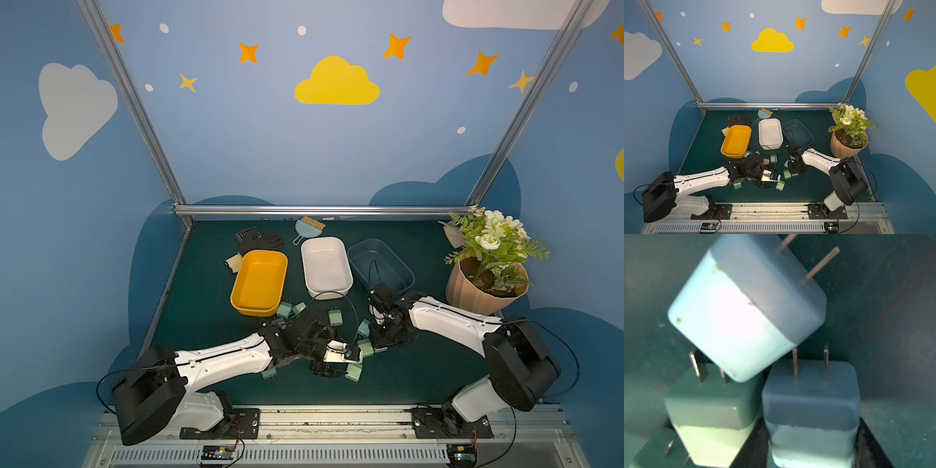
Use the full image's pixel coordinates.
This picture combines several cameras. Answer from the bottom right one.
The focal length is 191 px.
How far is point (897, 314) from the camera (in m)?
0.086
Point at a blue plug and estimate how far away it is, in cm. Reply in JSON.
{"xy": [811, 418], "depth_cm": 7.8}
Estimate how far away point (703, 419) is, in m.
0.084
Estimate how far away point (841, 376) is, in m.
0.085
